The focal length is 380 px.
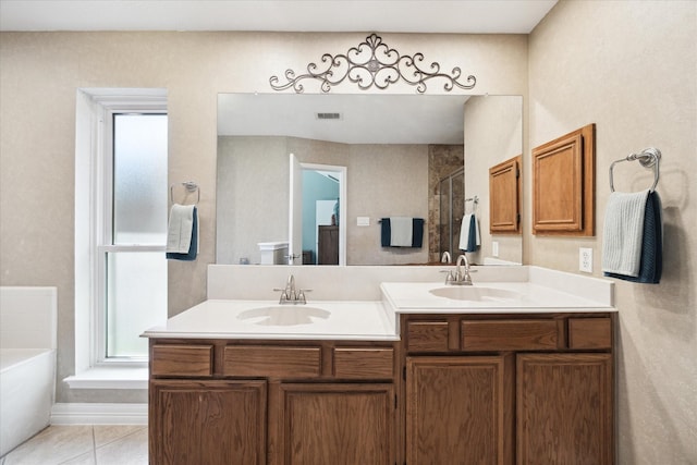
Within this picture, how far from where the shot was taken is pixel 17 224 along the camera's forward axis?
2250 millimetres

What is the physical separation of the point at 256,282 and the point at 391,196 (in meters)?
0.93

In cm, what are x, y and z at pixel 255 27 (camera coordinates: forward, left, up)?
(217, 53, 116)

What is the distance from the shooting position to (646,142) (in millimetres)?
1411

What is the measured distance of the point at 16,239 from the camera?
225cm

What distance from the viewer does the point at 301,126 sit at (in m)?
2.22

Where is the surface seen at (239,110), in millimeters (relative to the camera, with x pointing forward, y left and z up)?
(2211, 632, 704)

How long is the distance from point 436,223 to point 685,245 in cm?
113

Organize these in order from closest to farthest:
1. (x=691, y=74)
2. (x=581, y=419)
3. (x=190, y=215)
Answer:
(x=691, y=74), (x=581, y=419), (x=190, y=215)

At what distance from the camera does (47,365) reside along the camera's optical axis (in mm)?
2211

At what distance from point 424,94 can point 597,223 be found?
1139 millimetres

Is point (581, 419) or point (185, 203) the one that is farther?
point (185, 203)

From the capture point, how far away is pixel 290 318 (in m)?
2.01

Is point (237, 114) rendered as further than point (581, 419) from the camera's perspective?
Yes

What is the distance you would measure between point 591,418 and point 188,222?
2126 millimetres

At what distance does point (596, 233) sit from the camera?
1.68 m

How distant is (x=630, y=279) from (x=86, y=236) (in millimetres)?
2791

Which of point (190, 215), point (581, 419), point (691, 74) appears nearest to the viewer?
point (691, 74)

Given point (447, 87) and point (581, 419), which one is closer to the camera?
point (581, 419)

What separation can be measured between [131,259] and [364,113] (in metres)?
1.74

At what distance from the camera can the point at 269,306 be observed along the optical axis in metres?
2.04

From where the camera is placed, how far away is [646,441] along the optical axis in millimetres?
1433

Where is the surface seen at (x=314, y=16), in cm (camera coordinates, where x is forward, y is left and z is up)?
(207, 19, 116)
